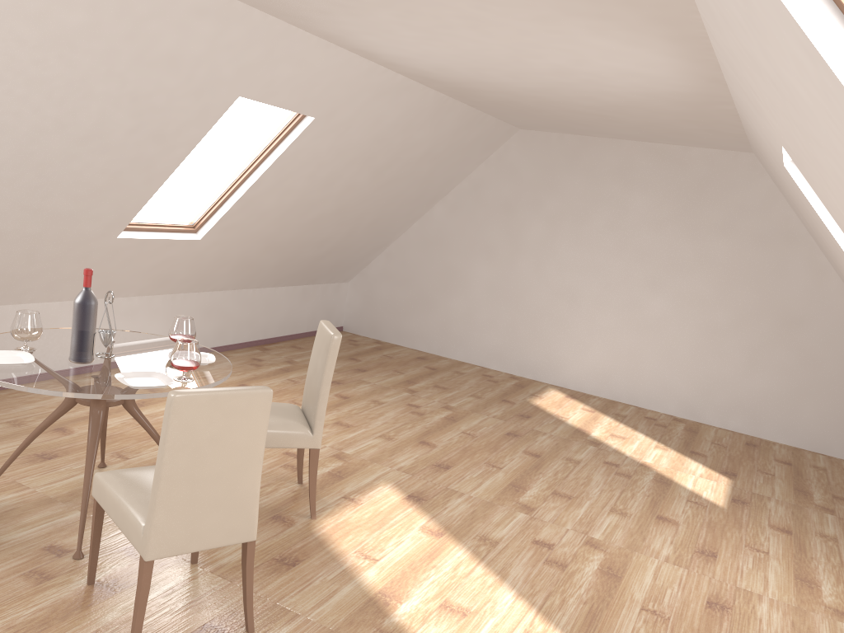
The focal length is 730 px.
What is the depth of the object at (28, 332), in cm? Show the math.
Opposite edges: (29, 309), (29, 352)
Physical span ≈ 20.1 cm
Span in the image = 352 - 309 = 43 px
Depth = focal length × physical span / span in the image = 730 × 20.1 / 43 = 341.2 cm
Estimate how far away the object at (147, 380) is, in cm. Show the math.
Opposite edges: (116, 379), (172, 379)
Physical span ≈ 24.5 cm
Span in the image = 172 - 116 = 56 px
Depth = focal length × physical span / span in the image = 730 × 24.5 / 56 = 319.4 cm
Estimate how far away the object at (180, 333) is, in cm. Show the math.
Opposite edges: (176, 316), (176, 348)
Physical span ≈ 16.9 cm
Span in the image = 348 - 316 = 32 px
Depth = focal length × physical span / span in the image = 730 × 16.9 / 32 = 385.5 cm
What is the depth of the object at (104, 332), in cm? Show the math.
Opposite edges: (111, 290), (104, 358)
Physical span ≈ 32.5 cm
Span in the image = √((111 - 104)² + (358 - 290)²) = 68 px
Depth = focal length × physical span / span in the image = 730 × 32.5 / 68 = 348.9 cm
